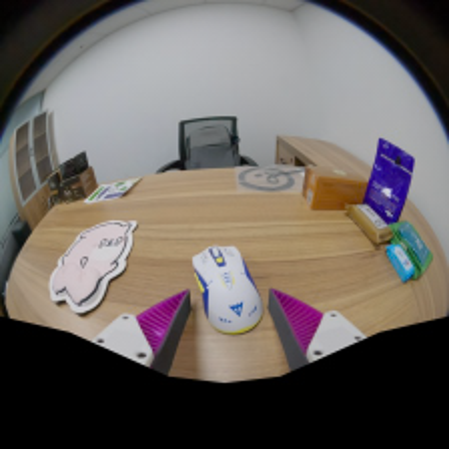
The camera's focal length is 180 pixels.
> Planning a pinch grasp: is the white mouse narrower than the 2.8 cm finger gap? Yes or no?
no
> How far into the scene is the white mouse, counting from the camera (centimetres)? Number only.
16.2
